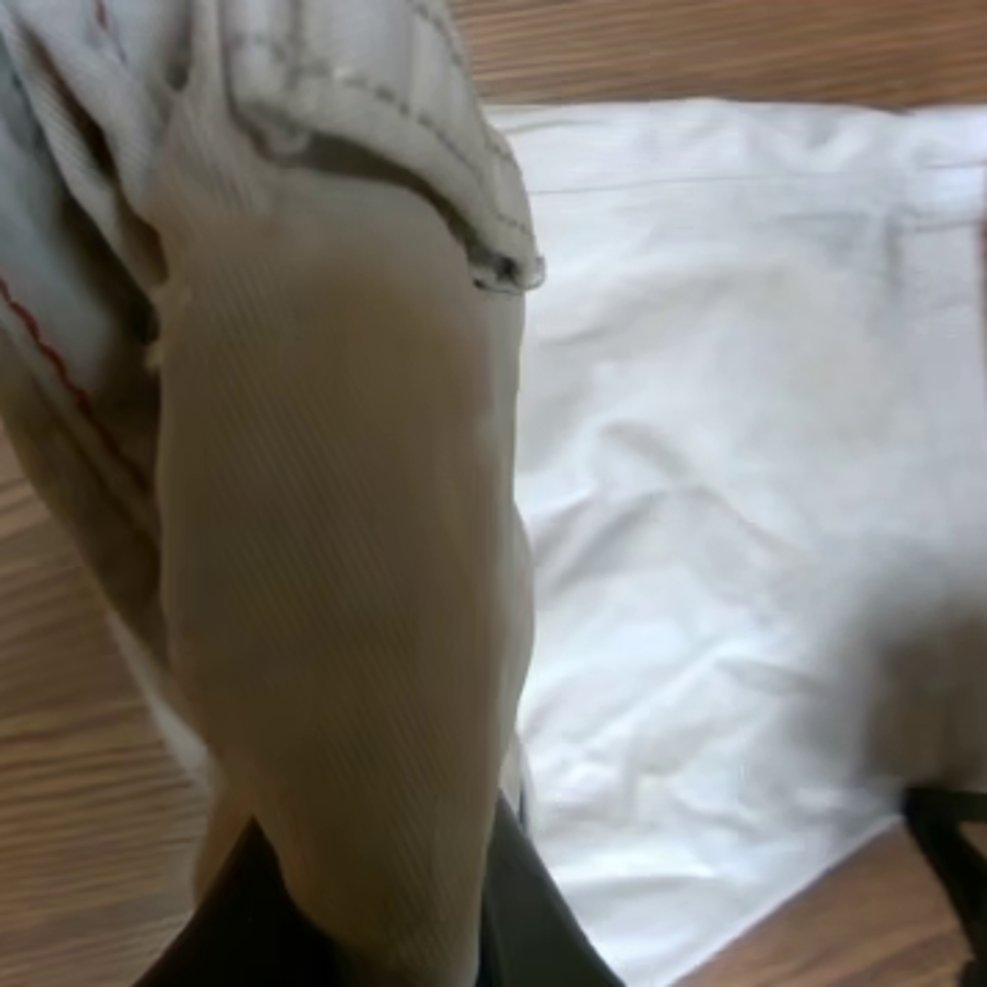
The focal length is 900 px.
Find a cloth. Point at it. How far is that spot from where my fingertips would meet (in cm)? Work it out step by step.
Where the fingertips would meet: pixel (380, 810), depth ≈ 9.5 cm
Cloth: pixel (792, 659), depth ≈ 33.8 cm
Ahead = object depth - fingertip depth = 33.8 - 9.5 = 24.3 cm
Right of the fingertips ≈ 15.3 cm
Down from the fingertips ≈ 2.9 cm
Straight-line distance = sqrt(ahead^2 + right^2 + down^2) = sqrt(24.3^2 + 15.3^2 + 2.9^2) = 28.9 cm
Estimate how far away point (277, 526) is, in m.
0.070
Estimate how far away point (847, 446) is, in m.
0.333
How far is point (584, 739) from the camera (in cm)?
33.0
